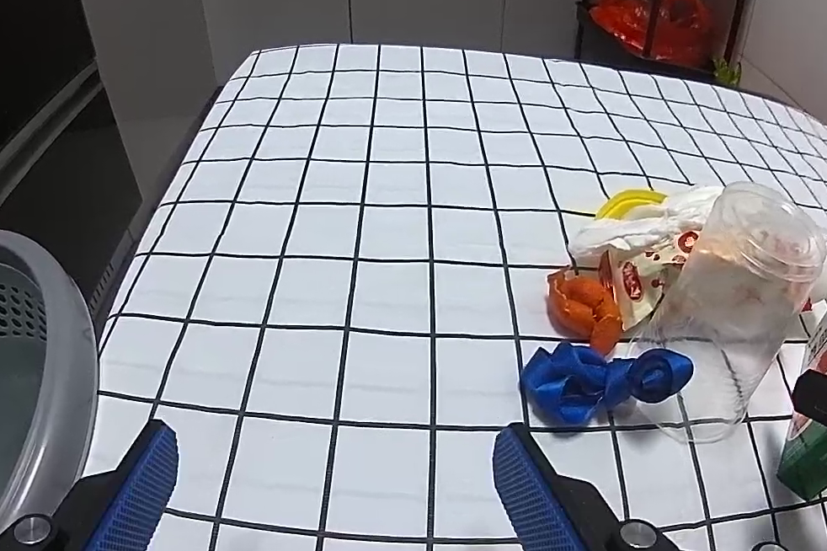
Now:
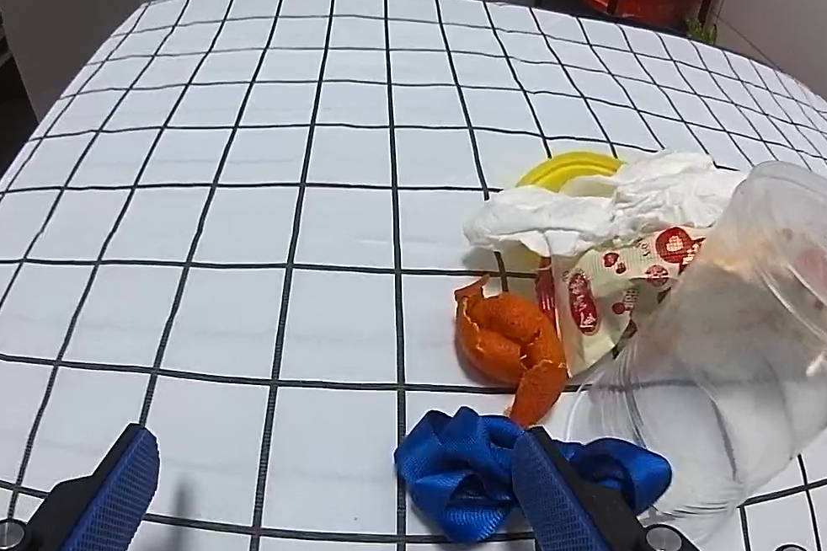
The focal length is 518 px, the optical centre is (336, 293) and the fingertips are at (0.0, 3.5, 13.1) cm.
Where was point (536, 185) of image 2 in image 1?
[609, 215]
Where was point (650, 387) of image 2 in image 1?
[676, 340]
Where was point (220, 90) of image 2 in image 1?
[343, 131]
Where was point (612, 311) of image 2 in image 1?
[651, 285]
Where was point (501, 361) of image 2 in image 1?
[580, 319]
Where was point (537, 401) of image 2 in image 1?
[605, 342]
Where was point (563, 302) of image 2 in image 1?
[619, 280]
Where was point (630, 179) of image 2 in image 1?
[671, 207]
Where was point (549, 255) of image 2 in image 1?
[617, 251]
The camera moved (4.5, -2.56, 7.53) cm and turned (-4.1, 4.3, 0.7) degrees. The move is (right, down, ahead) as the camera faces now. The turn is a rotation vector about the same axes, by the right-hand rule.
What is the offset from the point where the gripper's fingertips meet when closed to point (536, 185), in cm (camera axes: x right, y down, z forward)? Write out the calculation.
Match in image 1: (609, 215)
Lens distortion: too large to triangulate
Depth by eye ≈ 18.6 cm
Right of the camera ≈ 7.7 cm
Down from the camera ≈ -4.1 cm
Offset = (right, down, depth) - fingertips = (7.7, -4.1, 18.6) - (0.0, 3.5, 13.1) = (7.7, -7.6, 5.5) cm
Between the fingers? no
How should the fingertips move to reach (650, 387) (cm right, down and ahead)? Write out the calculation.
Match in image 1: (676, 340)
Lens distortion: noticeable, but triangulation still works here
With the camera's turn undone = (676, 340) rotated by (4.1, -4.3, -0.7) degrees = (622, 298)
Parallax in y = 298 - 387 = -89 px
Pixels from centre = 298 - 293 = 5 px
Depth = (focal length × move down - pixels from centre × move ahead) / parallax = (518 × (-2.56) - 5 × 7.53) / (-89) = (-1326.08 - 37.65) / (-89) = -1363.73 / (-89) = 15.3 cm
Right of the camera ≈ 10.8 cm
Down from the camera ≈ 3.3 cm
Offset = (right, down, depth) - fingertips = (10.8, 3.3, 15.3) - (0.0, 3.5, 13.1) = (10.8, -0.2, 2.2) cm
Between the fingers? no
